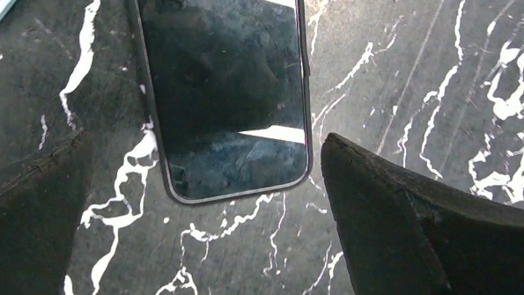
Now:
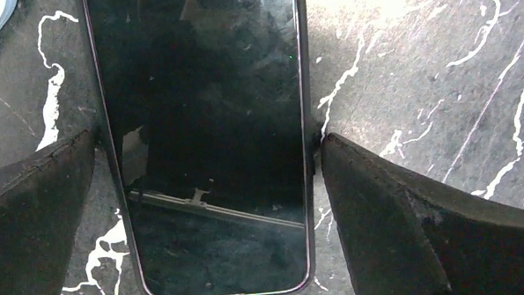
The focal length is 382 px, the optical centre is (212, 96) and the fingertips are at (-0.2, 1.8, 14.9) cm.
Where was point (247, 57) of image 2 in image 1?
out of view
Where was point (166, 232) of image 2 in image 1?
[191, 135]
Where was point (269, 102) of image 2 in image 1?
[273, 16]
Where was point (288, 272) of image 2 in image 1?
[291, 167]
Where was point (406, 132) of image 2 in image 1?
[376, 44]
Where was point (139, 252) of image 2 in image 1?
[167, 156]
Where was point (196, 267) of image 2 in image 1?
[215, 167]
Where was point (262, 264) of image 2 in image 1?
[270, 162]
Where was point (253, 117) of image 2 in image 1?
[260, 27]
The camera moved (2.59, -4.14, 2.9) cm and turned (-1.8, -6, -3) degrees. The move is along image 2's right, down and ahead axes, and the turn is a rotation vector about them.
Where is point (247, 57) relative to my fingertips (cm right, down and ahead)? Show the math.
Same point in image 1: out of view, so can't triangulate
Estimated depth ≈ 13.0 cm
Right of the camera = (x - centre x) * depth / focal length = (247 - 212) * 13.0 / 382 = 1.2 cm
Down from the camera = (y - centre y) * depth / focal length = (57 - 96) * 13.0 / 382 = -1.3 cm
From the fingertips = (right, down, depth) - fingertips = (1.2, -1.3, 13.0) - (-0.2, 1.8, 14.9) = (1.4, -3.1, -1.9) cm
Would the fingertips close on that exact spot? no
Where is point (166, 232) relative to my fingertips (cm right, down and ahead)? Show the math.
Same point in image 1: (191, 135)
Lens distortion: small
With the camera's turn undone = (191, 135) rotated by (1.8, 6, 3) degrees = (229, 123)
Shift in y = 123 - 232 = -109 px
Pixels from centre = 123 - 96 = 27 px
Depth = (focal length * move down - pixels from centre * move ahead) / shift = (382 * (-4.14) - 27 * 2.9) / (-109) = (-1581.48 - 78.3) / (-109) = -1659.78 / (-109) = 15.2 cm
Right of the camera = (x - centre x) * depth / focal length = (166 - 212) * 15.2 / 382 = -1.8 cm
Down from the camera = (y - centre y) * depth / focal length = (232 - 96) * 15.2 / 382 = 5.4 cm
From the fingertips = (right, down, depth) - fingertips = (-1.8, 5.4, 15.2) - (-0.2, 1.8, 14.9) = (-1.6, 3.6, 0.3) cm
Would the fingertips close on that exact spot? no
